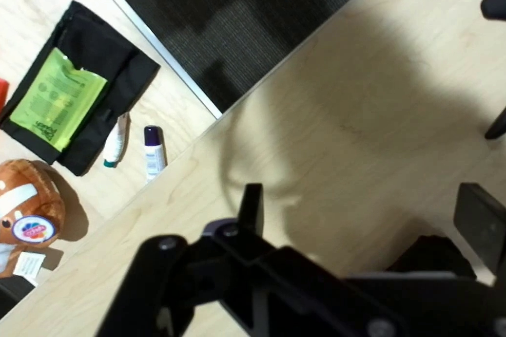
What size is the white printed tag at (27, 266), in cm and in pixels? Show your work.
Actual size ≈ 2.8 cm
Endpoints: (24, 276), (33, 253)
Size in the image = √((33 - 24)² + (276 - 253)²) = 25 px
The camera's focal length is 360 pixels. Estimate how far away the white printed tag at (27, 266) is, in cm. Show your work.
Depth = focal length × actual size / size in the image = 360 × 2.8 / 25 = 40.3 cm
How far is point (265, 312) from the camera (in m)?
0.098
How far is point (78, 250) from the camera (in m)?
0.376
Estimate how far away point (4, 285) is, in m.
1.236
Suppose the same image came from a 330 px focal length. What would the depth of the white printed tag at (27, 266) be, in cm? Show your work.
Depth = focal length × actual size / size in the image = 330 × 2.8 / 25 = 37.0 cm
